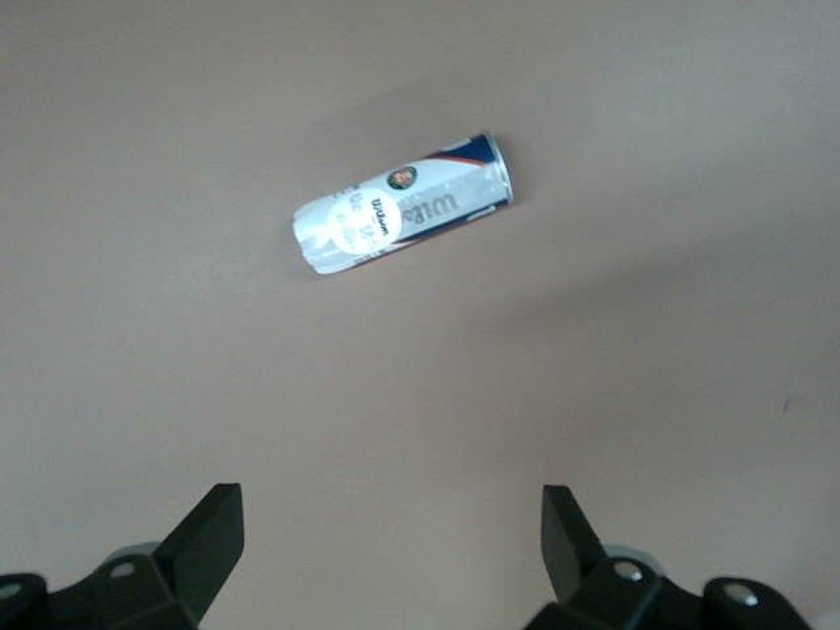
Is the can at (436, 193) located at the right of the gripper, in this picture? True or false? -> True.
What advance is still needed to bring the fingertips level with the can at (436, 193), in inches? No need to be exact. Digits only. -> 13
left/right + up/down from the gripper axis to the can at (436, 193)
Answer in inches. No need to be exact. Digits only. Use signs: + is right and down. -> 1, -6
